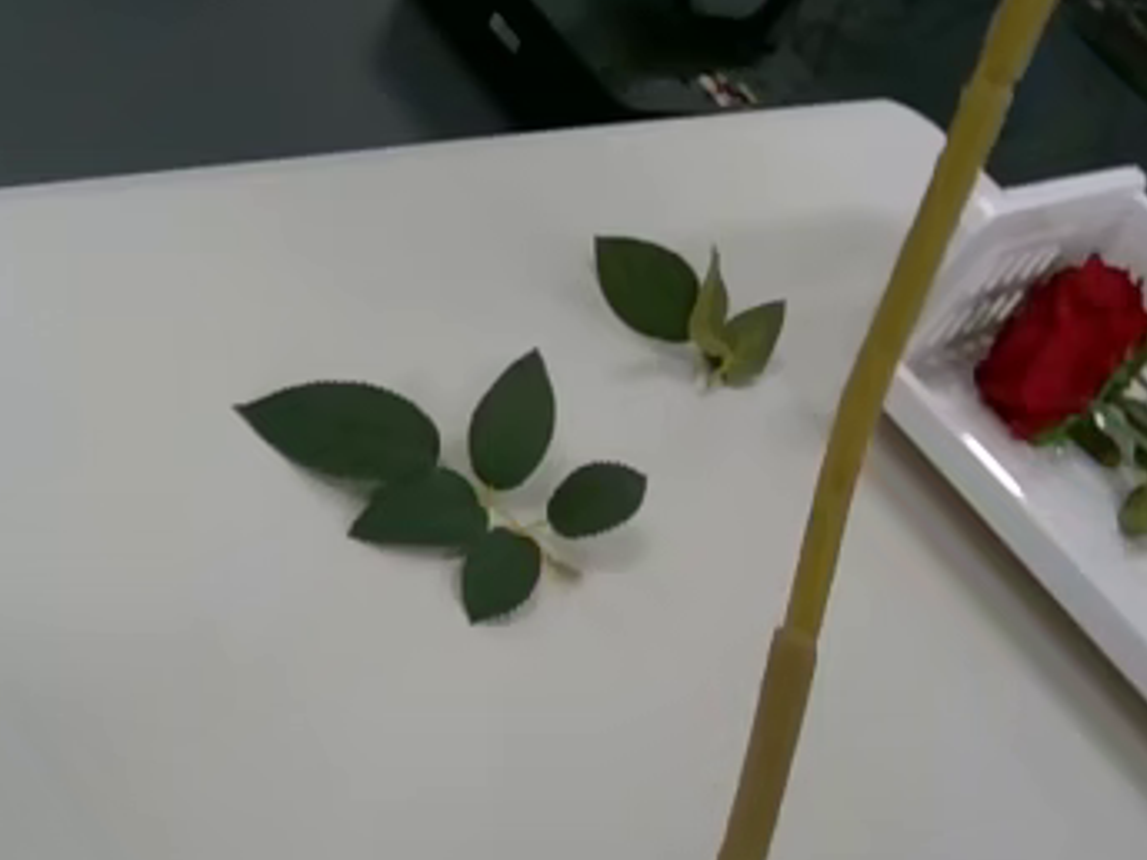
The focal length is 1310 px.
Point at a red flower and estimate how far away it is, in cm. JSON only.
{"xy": [1065, 341], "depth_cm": 72.0}
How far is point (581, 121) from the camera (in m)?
2.221
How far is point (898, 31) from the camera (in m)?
3.682
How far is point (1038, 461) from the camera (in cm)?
74.5
